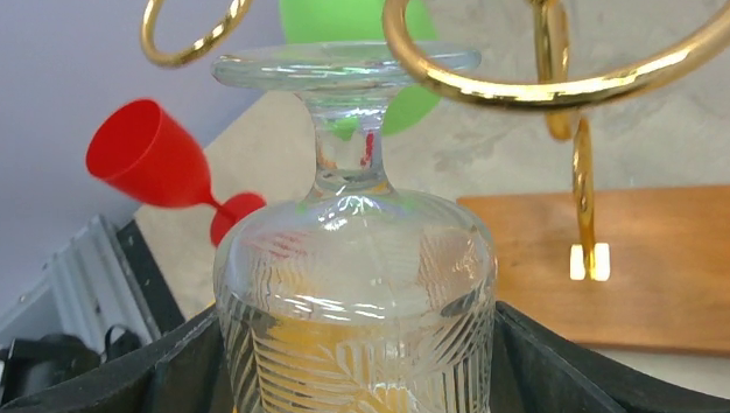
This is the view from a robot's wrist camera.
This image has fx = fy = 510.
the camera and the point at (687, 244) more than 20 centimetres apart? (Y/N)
Y
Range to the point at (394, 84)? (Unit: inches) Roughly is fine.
4 inches
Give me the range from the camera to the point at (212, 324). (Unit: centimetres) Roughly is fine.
12 centimetres
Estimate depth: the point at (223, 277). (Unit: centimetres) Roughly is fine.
11 centimetres
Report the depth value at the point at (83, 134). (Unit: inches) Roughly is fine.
23 inches
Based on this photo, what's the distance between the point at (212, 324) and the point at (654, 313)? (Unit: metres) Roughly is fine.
0.31 metres
